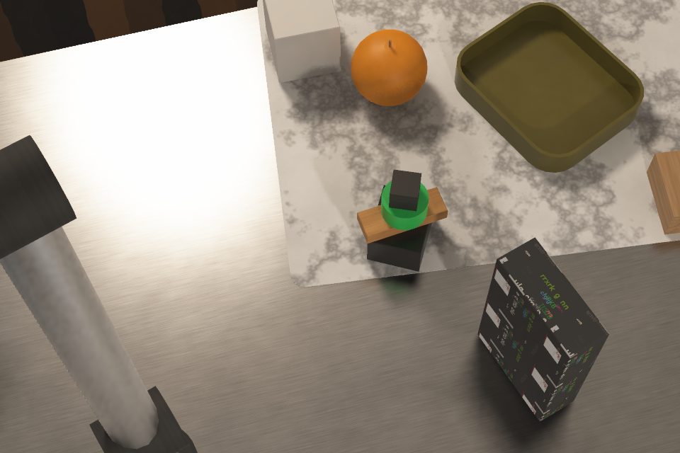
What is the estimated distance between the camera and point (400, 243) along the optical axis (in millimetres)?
1074

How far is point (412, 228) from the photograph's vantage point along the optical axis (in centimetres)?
108.0

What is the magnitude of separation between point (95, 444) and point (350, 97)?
44.4 cm

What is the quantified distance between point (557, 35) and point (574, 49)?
0.026 meters

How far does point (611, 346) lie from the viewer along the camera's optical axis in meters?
1.067

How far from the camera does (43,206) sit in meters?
0.636

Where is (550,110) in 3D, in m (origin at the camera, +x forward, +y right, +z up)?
(1.186, 0.221, 0.122)

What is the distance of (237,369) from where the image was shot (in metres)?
1.061

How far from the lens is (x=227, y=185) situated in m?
1.153

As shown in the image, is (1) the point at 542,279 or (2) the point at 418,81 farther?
(2) the point at 418,81

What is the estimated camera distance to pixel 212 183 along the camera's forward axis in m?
1.154

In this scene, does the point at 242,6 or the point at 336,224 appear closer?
the point at 336,224

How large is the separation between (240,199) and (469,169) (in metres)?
0.237

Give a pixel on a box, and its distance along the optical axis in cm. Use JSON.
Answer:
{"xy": [540, 329], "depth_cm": 91.6}

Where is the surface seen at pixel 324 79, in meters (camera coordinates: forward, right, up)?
(1.211, -0.016, 0.158)

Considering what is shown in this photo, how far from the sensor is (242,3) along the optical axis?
1.697 m

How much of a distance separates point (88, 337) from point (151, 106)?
1.615 ft

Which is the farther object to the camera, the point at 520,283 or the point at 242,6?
the point at 242,6
